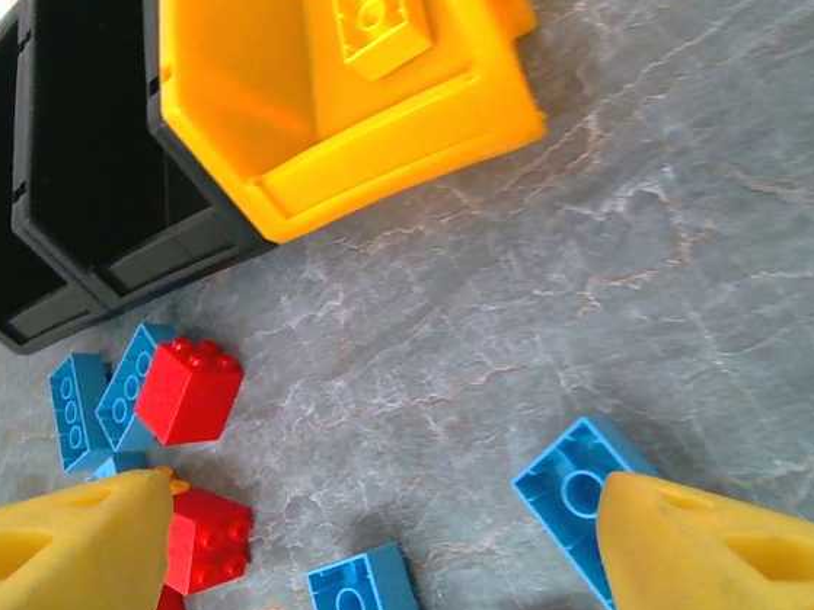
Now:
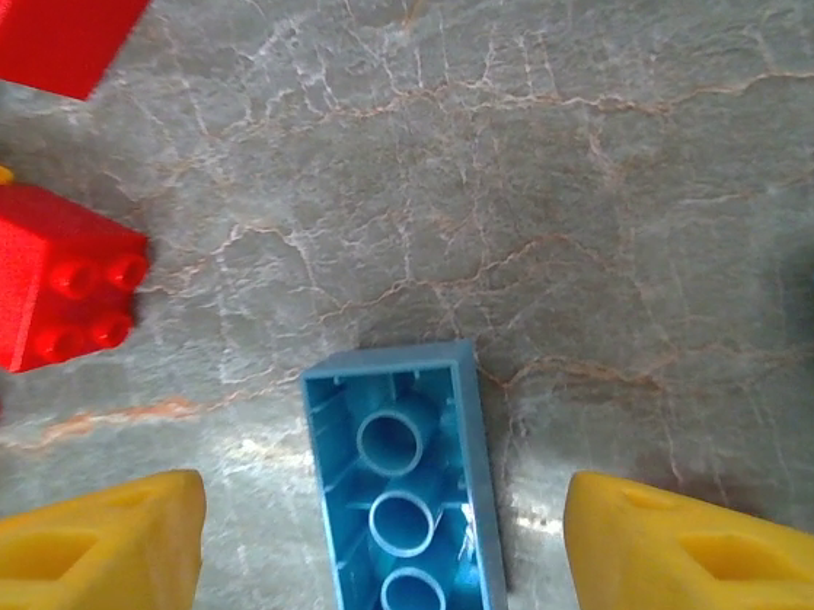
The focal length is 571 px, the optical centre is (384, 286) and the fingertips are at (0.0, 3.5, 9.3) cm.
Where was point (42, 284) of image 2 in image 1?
[195, 544]
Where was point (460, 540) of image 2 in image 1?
out of view
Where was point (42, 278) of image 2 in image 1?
[194, 541]
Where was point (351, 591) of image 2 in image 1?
out of view
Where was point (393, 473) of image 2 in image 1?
out of view
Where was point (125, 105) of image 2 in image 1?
[234, 439]
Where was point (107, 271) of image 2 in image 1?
[227, 532]
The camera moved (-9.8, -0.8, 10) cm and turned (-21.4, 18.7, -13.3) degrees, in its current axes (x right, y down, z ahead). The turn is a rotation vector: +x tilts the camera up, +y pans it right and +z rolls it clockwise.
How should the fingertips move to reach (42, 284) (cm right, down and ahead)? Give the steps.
In image 1: (195, 544)
Lens distortion: small
Without the rotation = (195, 544) rotated by (21.4, -18.7, 13.3) degrees = (-56, 263)
Disparity in x = -56 - 42 = -98 px
Pixels from centre = -56 - 384 = -440 px
Depth = (focal length * move right - pixels from centre * move ahead) / disparity = (571 * (-9.8) - (-440) * 10) / (-98) = (-5595.8 - (-4400)) / (-98) = -1195.8 / (-98) = 12.2 cm
Right of the camera = (x - centre x) * depth / focal length = (42 - 384) * 12.2 / 571 = -7.3 cm
Down from the camera = (y - centre y) * depth / focal length = (284 - 286) * 12.2 / 571 = 0.0 cm
Offset = (right, down, depth) - fingertips = (-7.3, 0.0, 12.2) - (0.0, 3.5, 9.3) = (-7.3, -3.5, 2.9) cm
Would closing now pinch that exact spot? no
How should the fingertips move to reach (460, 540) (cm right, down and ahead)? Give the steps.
In image 1: out of view, so can't triangulate
Depth by eye: about 12.2 cm
Right of the camera = (x - centre x) * depth / focal length = (460 - 384) * 12.2 / 571 = 1.6 cm
Down from the camera = (y - centre y) * depth / focal length = (540 - 286) * 12.2 / 571 = 5.4 cm
Offset = (right, down, depth) - fingertips = (1.6, 5.4, 12.2) - (0.0, 3.5, 9.3) = (1.6, 1.9, 2.9) cm
Would closing now pinch that exact spot? no
